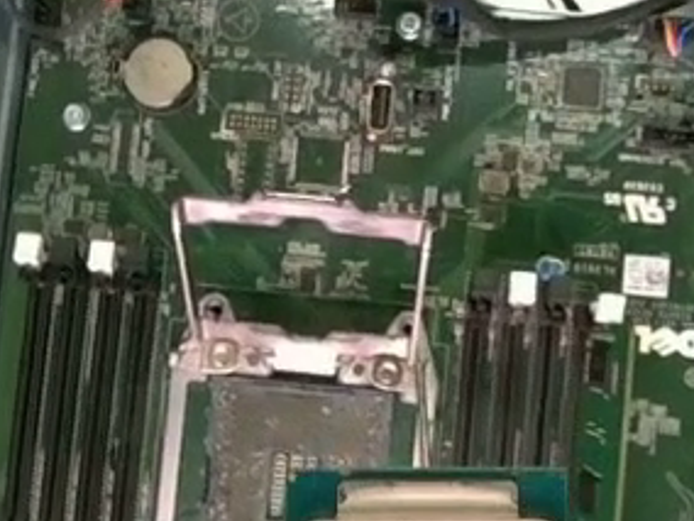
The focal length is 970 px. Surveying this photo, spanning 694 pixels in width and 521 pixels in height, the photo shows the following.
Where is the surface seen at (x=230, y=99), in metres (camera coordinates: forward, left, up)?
(0.282, 0.034, 0.047)

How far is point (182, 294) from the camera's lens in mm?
281

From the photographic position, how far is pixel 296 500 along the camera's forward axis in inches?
6.05

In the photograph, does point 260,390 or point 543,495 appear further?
point 260,390

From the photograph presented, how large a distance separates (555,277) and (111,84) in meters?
0.14

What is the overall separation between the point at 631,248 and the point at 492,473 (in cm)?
13.6

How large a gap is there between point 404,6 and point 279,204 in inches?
2.71

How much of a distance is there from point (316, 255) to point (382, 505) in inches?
5.16

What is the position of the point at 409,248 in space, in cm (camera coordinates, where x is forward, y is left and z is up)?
(27.9, -1.8, 0.4)

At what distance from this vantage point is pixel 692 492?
0.27 metres

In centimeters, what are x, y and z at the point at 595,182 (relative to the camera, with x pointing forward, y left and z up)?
(27.8, -7.2, 2.3)

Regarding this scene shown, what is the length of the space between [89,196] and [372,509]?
16.1cm

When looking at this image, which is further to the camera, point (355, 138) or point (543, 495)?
point (355, 138)

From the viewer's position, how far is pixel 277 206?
0.917 feet

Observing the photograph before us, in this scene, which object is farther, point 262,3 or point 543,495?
point 262,3

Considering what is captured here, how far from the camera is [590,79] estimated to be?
0.28 metres

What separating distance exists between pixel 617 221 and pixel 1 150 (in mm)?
177

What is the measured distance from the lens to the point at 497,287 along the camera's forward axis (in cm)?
26.7

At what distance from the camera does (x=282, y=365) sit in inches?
10.78

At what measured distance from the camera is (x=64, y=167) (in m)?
0.28

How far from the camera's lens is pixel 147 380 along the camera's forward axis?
0.28 m
